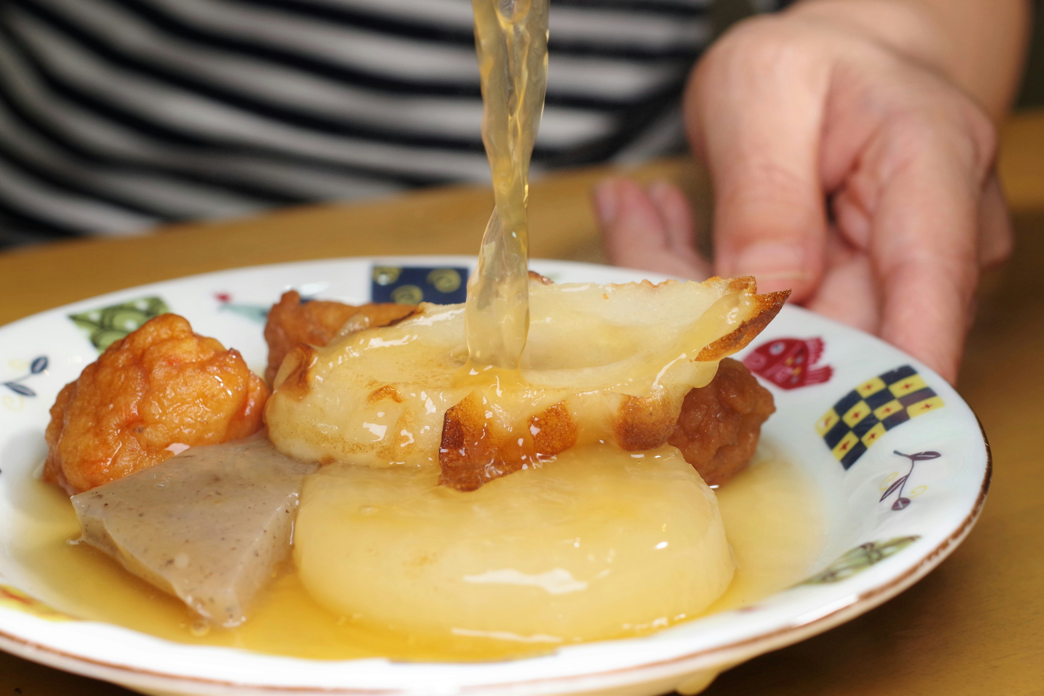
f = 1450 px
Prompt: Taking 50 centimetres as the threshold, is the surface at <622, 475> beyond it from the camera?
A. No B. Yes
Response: A

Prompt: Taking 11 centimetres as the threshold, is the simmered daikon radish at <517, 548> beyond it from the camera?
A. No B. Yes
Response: B

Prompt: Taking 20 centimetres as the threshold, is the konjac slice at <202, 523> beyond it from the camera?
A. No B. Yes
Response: B

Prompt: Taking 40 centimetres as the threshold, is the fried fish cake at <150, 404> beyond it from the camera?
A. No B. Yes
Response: A

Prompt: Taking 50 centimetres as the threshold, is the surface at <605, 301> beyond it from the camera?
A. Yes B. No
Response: B

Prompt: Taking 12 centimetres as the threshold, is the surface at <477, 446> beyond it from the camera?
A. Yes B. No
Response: A

